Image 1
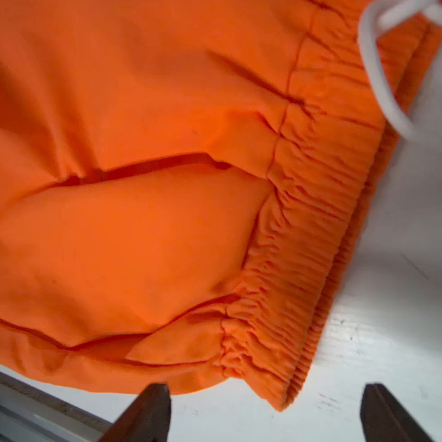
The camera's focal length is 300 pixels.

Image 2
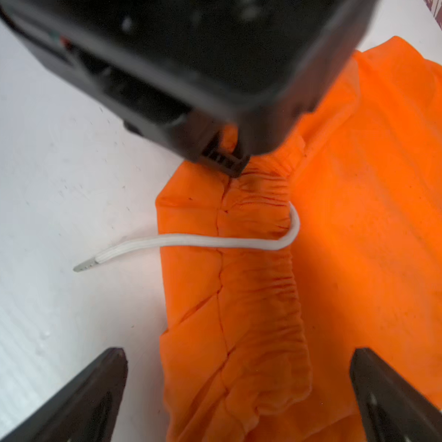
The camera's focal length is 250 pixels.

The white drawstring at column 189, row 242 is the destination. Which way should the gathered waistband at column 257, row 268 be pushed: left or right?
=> Left.
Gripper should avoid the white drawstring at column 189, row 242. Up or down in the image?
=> Down.
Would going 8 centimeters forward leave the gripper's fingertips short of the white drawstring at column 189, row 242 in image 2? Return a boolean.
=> False
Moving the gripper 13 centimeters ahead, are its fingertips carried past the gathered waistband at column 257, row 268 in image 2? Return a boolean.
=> True
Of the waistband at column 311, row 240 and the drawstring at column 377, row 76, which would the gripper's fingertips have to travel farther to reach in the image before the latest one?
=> The drawstring.
